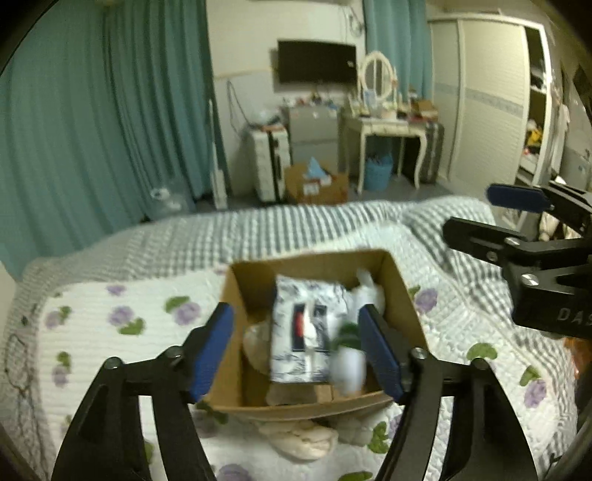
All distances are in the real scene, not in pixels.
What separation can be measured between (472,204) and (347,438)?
1.638 feet

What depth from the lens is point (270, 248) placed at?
17.22 inches

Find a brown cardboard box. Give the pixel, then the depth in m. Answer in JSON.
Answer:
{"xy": [237, 292], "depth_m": 0.305}

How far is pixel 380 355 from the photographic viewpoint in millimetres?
84

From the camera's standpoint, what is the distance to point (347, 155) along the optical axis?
204.6cm

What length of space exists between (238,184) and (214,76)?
42.19 inches

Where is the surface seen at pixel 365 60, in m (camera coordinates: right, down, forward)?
(0.666, -1.760, 1.504)

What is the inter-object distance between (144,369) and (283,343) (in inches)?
5.96

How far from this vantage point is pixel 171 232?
476 millimetres

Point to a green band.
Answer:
(347, 338)

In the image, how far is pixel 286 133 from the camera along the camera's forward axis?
1.53m

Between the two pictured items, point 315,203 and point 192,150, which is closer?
point 315,203

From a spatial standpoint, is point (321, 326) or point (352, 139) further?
point (352, 139)

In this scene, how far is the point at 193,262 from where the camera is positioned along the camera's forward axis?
16.05 inches

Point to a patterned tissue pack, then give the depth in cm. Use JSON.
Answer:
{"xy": [307, 333], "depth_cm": 20.3}

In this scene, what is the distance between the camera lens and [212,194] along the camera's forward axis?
6.925 feet

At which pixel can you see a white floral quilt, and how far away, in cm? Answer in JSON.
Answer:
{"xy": [111, 333], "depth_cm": 25.1}

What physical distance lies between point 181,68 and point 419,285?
223.6 centimetres

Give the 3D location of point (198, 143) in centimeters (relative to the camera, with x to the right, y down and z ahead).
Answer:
(-87.4, -97.3, 179.9)

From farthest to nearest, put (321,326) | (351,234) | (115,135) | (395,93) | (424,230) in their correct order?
(395,93)
(115,135)
(351,234)
(424,230)
(321,326)

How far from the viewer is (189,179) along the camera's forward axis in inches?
76.43
